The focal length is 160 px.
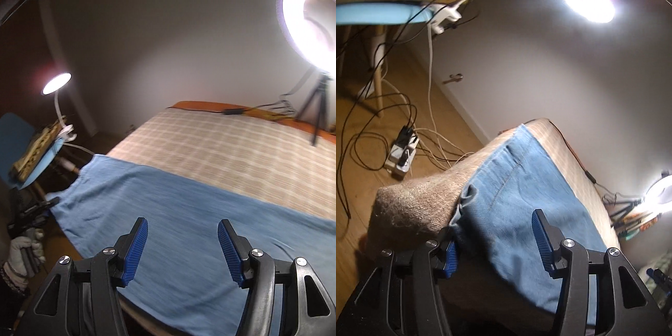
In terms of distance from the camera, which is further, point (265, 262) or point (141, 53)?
point (141, 53)

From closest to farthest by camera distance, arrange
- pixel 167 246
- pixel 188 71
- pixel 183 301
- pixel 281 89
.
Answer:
pixel 183 301 < pixel 167 246 < pixel 281 89 < pixel 188 71

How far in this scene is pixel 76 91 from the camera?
4.150ft

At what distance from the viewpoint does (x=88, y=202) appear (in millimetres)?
335

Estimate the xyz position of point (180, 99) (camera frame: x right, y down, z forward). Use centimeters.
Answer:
(5.0, -30.3, 65.9)

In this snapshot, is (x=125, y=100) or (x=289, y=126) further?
(x=125, y=100)

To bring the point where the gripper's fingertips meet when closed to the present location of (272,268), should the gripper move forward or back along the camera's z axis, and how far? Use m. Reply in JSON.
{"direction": "back", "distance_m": 0.076}

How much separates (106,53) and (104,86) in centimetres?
29.1

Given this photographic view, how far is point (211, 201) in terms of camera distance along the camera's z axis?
0.260 meters

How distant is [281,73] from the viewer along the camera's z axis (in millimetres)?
303

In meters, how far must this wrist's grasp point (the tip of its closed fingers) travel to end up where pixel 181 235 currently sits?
0.112

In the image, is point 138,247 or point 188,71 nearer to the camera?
point 138,247

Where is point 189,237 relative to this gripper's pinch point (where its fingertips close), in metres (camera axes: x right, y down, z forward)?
(0.020, 0.058, 0.089)

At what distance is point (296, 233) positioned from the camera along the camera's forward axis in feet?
0.520

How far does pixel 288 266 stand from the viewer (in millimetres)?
52

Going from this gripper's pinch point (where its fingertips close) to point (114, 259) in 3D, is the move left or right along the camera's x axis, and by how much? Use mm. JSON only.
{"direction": "left", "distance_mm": 39}

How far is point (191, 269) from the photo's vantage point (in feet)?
0.579

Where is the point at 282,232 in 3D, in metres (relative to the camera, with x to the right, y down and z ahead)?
(0.161, 0.091, 0.169)

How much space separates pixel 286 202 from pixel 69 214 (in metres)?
0.473

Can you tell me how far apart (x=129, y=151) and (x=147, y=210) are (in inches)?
10.06

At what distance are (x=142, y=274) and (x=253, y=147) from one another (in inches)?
14.23

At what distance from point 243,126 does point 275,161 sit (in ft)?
0.528

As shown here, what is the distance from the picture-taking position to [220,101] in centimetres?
53.6

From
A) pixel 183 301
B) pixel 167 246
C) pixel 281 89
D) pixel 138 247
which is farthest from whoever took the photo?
pixel 281 89

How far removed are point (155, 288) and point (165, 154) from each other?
0.323 metres

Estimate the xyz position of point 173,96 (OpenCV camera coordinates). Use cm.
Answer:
(1.9, -32.4, 67.0)

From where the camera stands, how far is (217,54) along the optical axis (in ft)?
1.311
